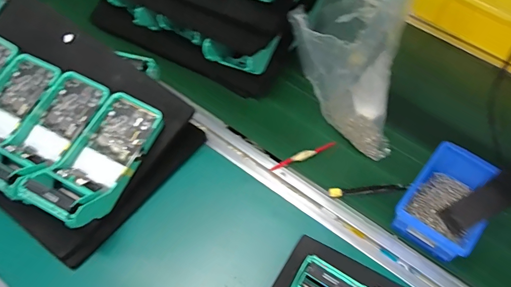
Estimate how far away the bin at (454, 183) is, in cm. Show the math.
Edge pixels: (478, 156), (422, 249)
Physical size ≈ 14.4 cm
Apparent size = √((478 - 422)² + (249 - 156)²) = 109 px
Focal length ≈ 370 px
Depth = focal length × physical size / apparent size = 370 × 14.4 / 109 = 48.9 cm
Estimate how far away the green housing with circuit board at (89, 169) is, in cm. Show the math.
Edge pixels: (44, 212), (157, 109)
Physical size ≈ 18.9 cm
Apparent size = √((157 - 44)² + (212 - 109)²) = 153 px
Depth = focal length × physical size / apparent size = 370 × 18.9 / 153 = 45.7 cm
